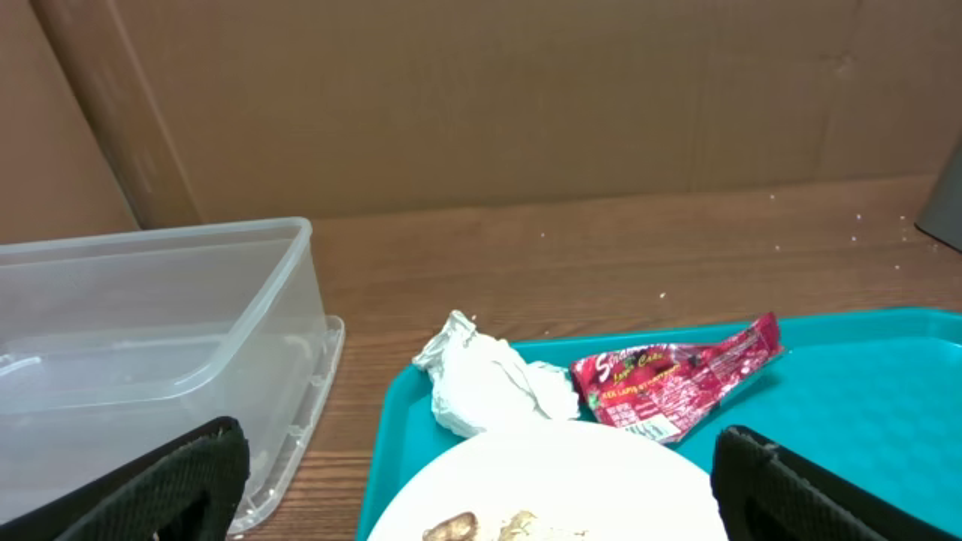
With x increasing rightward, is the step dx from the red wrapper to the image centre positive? No
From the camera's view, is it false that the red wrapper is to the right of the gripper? No
